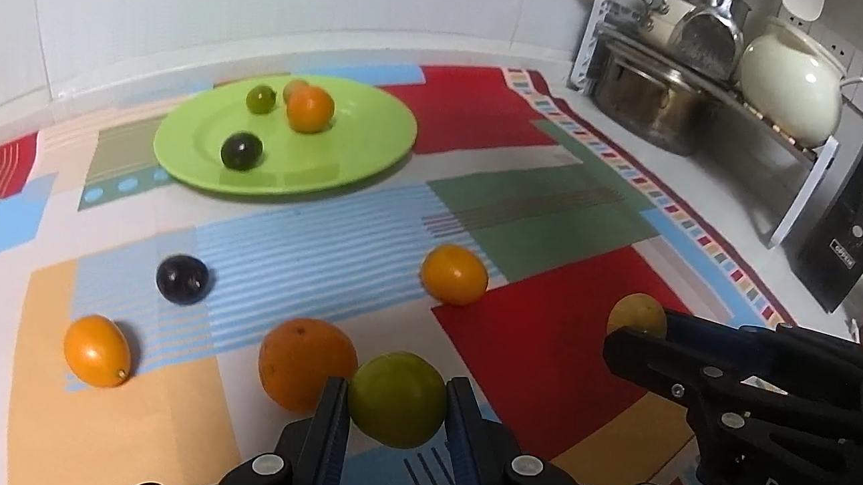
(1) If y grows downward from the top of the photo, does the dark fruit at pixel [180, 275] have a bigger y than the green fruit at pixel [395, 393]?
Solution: No.
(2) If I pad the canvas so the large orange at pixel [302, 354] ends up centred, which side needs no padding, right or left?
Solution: Right.
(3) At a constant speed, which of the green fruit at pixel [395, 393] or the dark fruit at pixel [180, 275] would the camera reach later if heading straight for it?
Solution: The dark fruit.
